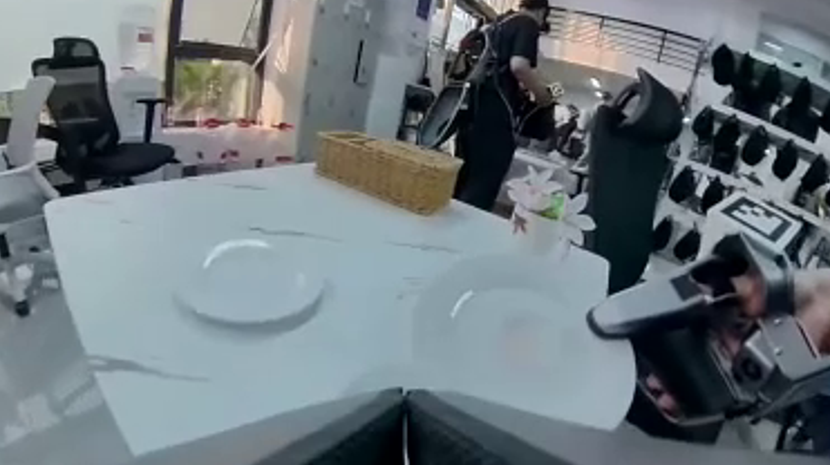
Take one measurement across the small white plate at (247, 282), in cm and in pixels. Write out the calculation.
Physical span ≈ 14.7 cm
Edge pixels: (184, 282), (321, 282)
Span in the image = 321 - 184 = 137 px
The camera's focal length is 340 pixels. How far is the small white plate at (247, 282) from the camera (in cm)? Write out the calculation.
Depth = focal length × physical span / span in the image = 340 × 14.7 / 137 = 36.5 cm
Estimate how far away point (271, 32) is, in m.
2.974
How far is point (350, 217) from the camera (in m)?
0.563
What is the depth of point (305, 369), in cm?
25.4
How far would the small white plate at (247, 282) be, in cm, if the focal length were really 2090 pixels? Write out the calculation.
Depth = focal length × physical span / span in the image = 2090 × 14.7 / 137 = 224.3 cm
